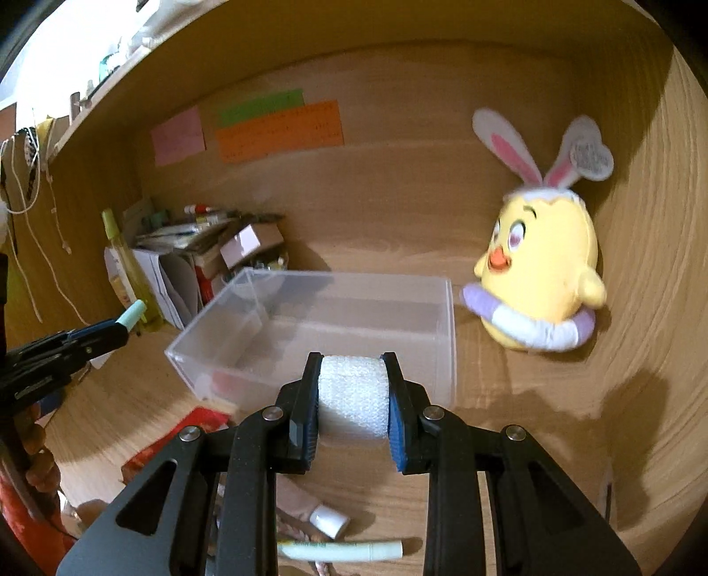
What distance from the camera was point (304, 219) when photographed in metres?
0.41

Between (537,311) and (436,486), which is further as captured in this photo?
(537,311)

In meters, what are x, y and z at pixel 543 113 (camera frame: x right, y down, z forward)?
(0.243, -0.225, 0.218)

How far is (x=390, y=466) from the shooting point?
0.19 m

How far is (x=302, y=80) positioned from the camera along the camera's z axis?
0.926 ft

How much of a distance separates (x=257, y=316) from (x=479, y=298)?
0.28 metres

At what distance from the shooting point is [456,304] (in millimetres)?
364

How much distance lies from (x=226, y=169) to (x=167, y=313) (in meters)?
0.26

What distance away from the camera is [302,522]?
155 millimetres

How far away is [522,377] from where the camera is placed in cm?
24.0

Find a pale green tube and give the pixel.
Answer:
(340,551)

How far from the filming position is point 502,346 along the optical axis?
283mm

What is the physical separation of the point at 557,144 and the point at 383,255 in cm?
30.5

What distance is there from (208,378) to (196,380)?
0.099 ft

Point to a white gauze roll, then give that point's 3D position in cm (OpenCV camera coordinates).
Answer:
(352, 398), at (0.1, 3.6, 9.0)

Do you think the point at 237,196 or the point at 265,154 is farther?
the point at 237,196

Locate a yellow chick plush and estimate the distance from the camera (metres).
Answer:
(544, 275), 0.199 metres

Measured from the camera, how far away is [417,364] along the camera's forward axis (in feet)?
0.93

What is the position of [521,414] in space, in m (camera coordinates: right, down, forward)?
(0.166, 0.115, 0.206)

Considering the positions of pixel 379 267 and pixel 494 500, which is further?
pixel 379 267
